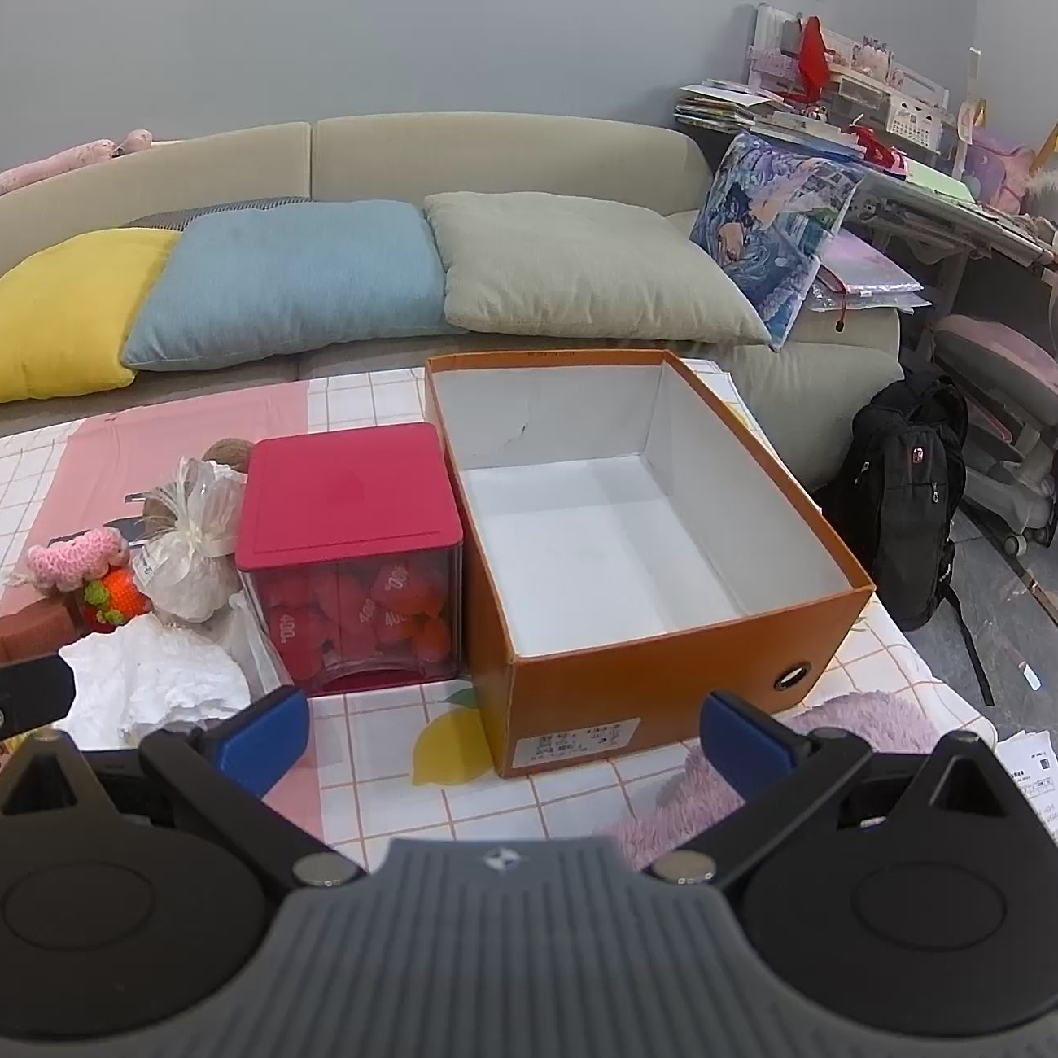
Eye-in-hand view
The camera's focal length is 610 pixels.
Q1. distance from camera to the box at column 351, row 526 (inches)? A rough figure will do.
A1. 13 inches

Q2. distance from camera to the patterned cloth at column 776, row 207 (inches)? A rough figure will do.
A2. 32 inches

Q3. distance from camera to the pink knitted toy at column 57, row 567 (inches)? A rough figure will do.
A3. 13 inches

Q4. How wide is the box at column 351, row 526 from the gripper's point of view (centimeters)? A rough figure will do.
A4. 11 centimeters

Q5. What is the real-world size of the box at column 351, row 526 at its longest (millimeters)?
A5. 166 millimeters

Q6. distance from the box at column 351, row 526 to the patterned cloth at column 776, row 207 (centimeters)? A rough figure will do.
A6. 91 centimeters

